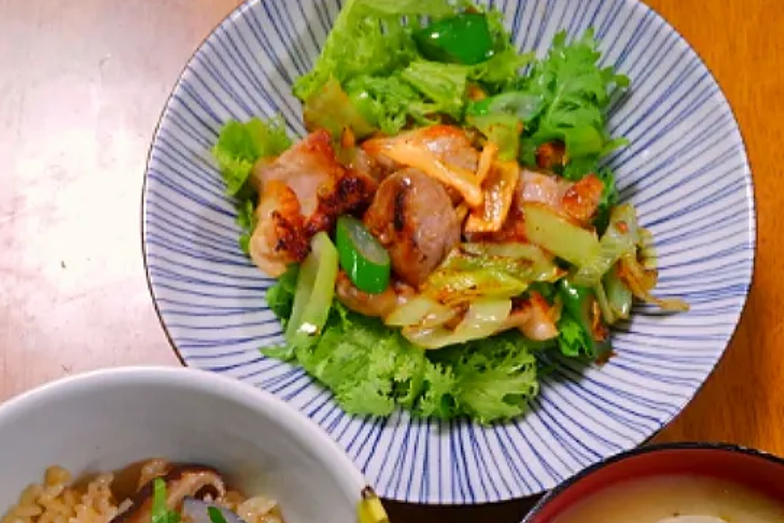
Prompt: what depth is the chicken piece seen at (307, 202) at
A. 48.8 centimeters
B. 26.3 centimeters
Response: A

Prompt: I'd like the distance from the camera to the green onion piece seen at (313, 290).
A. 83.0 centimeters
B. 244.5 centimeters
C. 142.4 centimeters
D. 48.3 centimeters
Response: D

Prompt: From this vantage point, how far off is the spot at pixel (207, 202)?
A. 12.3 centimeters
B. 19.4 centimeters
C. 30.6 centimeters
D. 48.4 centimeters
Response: D

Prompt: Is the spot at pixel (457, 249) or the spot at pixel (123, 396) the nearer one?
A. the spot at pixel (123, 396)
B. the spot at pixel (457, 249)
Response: A

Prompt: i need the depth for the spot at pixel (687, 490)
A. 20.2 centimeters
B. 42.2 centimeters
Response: B

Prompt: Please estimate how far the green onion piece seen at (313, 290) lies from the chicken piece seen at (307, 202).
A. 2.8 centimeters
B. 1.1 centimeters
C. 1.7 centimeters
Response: A

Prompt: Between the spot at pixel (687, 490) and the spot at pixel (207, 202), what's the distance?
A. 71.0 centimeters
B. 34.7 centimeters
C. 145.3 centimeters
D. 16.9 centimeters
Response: D

